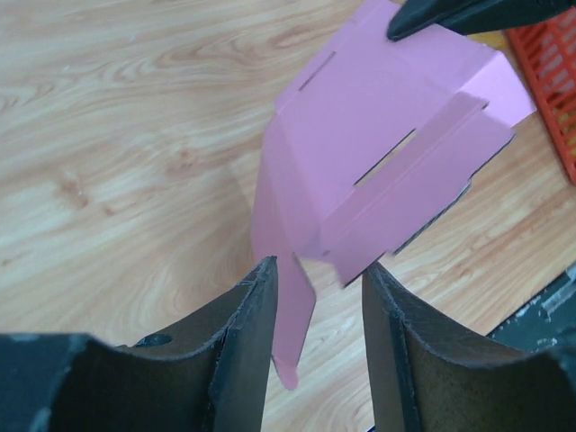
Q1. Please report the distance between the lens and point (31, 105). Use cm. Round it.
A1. I'd say 34 centimeters.

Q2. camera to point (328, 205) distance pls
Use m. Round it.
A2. Close to 0.18 meters.

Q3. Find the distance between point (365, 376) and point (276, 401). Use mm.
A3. That's roughly 76 millimeters.

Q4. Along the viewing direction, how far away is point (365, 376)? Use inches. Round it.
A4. Around 13 inches.

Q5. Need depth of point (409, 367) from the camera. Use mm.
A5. Maybe 69 millimeters.

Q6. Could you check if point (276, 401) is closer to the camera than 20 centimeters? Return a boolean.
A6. False

